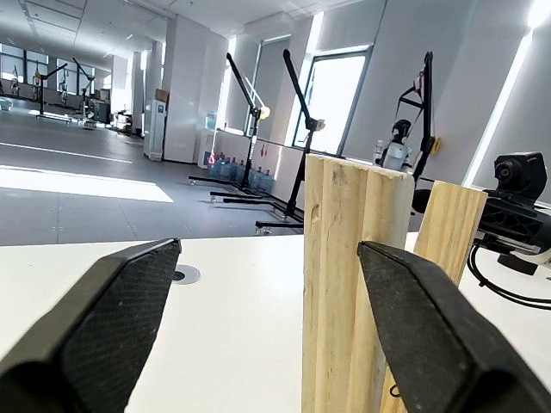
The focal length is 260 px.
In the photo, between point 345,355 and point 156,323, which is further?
point 345,355

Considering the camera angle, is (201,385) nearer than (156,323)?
No

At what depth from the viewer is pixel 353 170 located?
3.98 inches

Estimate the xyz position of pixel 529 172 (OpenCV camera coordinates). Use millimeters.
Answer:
(275, -58, 282)

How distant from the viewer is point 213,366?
0.273m

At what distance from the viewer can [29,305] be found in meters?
0.291

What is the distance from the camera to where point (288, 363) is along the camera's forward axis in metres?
0.299

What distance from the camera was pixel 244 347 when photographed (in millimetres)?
307

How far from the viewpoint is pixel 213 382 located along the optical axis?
0.256 m

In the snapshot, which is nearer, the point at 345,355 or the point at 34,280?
the point at 345,355

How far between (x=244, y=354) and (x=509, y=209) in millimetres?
317

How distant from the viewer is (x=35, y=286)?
0.321 m

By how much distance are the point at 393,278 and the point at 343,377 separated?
0.077 m

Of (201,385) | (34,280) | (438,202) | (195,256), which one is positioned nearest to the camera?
(438,202)

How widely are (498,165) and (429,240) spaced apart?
7.65 inches

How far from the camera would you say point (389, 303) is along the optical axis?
0.249 feet

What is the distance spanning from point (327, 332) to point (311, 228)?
0.170 ft

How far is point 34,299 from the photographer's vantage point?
30.1cm

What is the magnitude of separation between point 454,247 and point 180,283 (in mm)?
350

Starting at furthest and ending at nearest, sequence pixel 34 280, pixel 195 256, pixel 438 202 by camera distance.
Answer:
pixel 195 256 → pixel 34 280 → pixel 438 202

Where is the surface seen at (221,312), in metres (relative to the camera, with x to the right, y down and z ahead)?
(-0.073, 0.119, 0.354)

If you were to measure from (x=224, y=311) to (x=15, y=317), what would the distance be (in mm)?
223

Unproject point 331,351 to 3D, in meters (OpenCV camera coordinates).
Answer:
(0.028, 0.062, 0.129)
